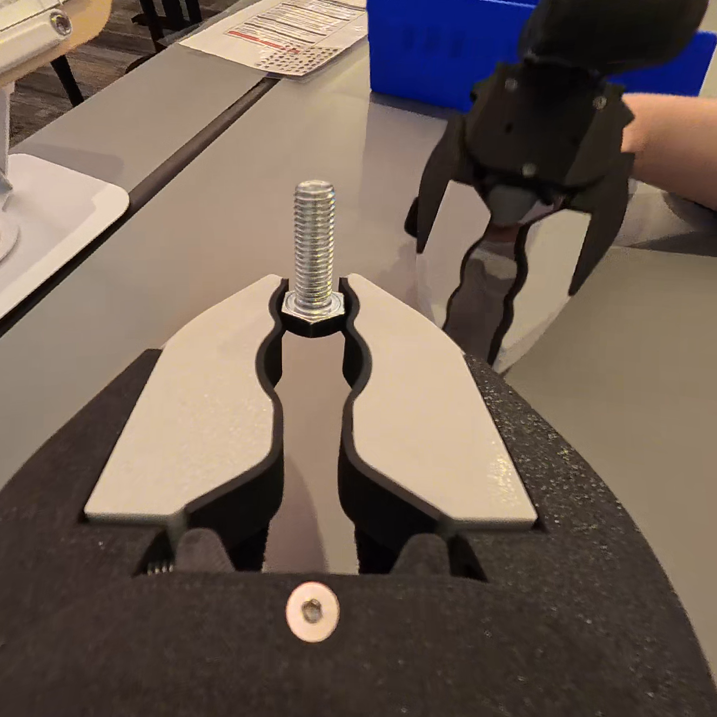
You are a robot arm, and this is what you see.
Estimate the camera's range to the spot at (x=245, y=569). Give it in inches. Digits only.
8.5
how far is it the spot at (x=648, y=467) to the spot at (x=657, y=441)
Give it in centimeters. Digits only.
1.8
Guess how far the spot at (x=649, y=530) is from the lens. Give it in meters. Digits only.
0.238
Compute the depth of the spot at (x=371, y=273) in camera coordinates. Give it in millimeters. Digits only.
314
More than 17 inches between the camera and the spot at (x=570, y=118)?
No
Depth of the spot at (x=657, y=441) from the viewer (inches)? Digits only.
10.3
